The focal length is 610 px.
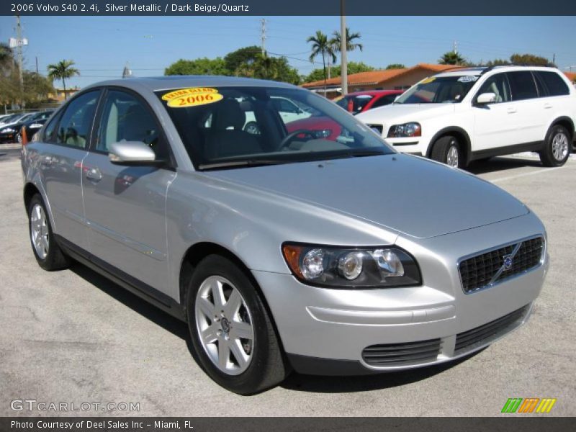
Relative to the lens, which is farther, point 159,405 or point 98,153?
point 98,153

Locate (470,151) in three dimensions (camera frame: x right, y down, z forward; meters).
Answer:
(2.86, -1.01, 9.51)

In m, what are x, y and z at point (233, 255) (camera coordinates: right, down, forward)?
(-0.26, 0.19, 2.93)

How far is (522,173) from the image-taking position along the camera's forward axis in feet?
33.7

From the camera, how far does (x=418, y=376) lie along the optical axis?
10.6ft

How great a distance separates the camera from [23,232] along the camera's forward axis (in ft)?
23.1

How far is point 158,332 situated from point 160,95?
1.54 metres

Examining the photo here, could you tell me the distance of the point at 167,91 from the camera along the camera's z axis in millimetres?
3914

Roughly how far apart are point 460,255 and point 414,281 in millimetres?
241

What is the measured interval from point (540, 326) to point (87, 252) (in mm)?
3141

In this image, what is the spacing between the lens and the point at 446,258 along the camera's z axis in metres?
2.67

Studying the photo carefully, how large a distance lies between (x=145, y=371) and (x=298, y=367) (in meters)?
1.07

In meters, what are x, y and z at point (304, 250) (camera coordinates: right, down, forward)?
(0.07, 0.15, 2.69)

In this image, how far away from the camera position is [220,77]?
4512 mm

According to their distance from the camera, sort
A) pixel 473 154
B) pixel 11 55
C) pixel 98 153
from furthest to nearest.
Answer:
pixel 11 55, pixel 473 154, pixel 98 153

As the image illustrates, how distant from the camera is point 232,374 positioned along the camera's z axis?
3.07 metres

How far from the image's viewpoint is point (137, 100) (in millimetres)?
3980

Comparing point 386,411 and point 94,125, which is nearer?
point 386,411

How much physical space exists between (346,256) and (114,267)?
197 cm

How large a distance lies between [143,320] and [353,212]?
6.61 feet

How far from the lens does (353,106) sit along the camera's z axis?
1401 cm

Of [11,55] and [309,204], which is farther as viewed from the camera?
[11,55]

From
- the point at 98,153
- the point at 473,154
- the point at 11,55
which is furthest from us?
the point at 11,55
